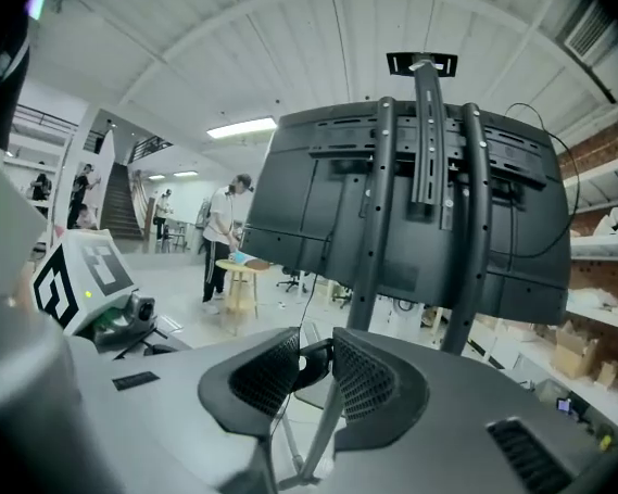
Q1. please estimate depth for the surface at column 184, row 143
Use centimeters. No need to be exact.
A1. 298 cm

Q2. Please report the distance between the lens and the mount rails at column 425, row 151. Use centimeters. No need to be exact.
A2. 31 cm

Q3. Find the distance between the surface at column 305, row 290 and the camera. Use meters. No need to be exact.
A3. 3.56 m

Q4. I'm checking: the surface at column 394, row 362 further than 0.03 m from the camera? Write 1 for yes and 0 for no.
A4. 1

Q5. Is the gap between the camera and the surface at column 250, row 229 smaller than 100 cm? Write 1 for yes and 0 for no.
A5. 1

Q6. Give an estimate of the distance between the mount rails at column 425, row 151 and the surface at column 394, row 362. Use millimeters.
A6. 441 mm

